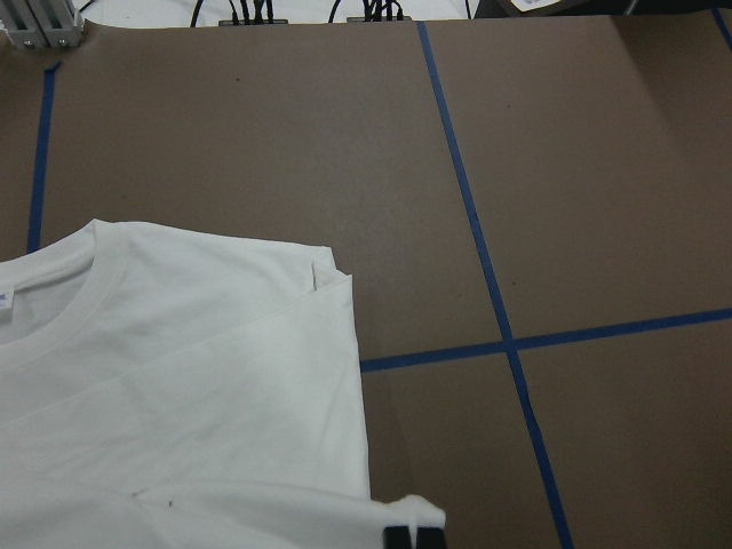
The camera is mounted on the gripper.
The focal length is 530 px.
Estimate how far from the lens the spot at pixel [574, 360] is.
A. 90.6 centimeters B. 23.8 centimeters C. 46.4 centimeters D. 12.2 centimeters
C
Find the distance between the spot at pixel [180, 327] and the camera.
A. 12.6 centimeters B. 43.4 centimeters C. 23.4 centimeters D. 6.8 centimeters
B
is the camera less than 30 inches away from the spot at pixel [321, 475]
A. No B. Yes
B
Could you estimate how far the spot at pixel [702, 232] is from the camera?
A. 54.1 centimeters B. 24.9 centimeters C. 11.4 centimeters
A
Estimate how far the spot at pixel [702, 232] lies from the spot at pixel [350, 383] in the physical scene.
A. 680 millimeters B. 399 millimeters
B
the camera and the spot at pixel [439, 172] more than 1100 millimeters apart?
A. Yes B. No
B
